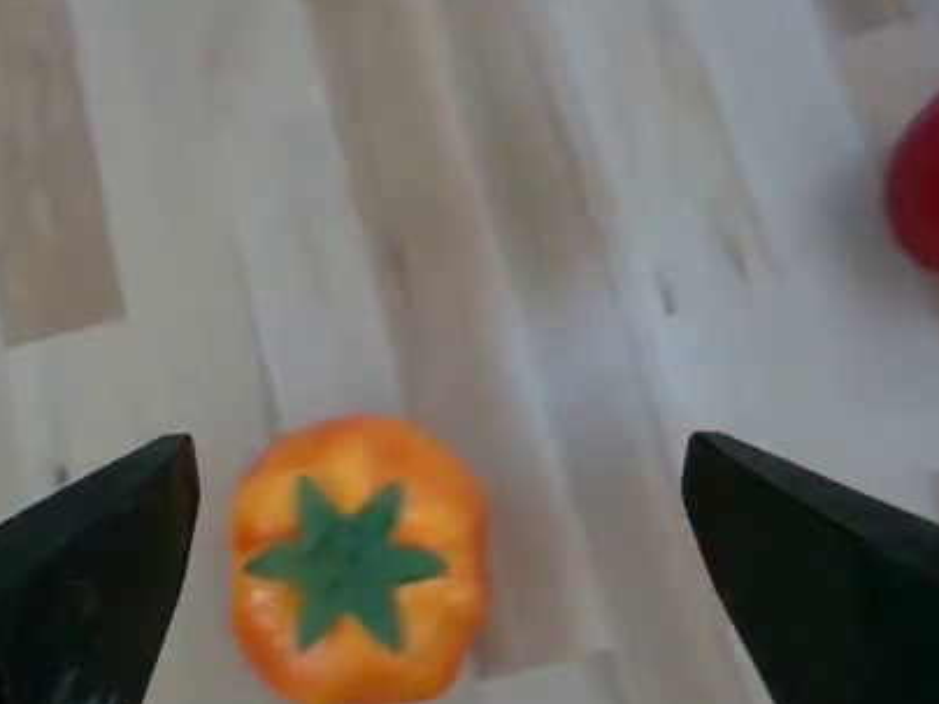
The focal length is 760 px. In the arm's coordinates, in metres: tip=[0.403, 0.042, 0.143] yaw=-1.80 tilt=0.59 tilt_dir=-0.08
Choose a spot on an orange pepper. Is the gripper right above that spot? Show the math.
Orange pepper: at (359, 558)
Going straight down, the gripper lands at: (448, 487)
Gap right in the picture ≈ -0.023 m
Gap up in the picture ≈ -0.018 m
Picture right, in the arm's axes = (cos(yaw), sin(yaw)) = (cos(-1.80), sin(-1.80)) = (-0.227, -0.974)
Picture up, in the arm's axes = (-sin(yaw), cos(yaw)) = (0.974, -0.227)
Move = gap right · picture right + gap up · picture up = -0.023 · (-0.227, -0.974) + (-0.018) · (0.974, -0.227) = (-0.012, 0.026) m
Goal = tip + move = (0.403, 0.042) + (-0.012, 0.026) = (0.391, 0.068) m
Length of the move = √((-0.012)² + 0.026²) = 0.029 m
Lined up (within 0.02 m)? 0.029 ≥ 0.02, so no
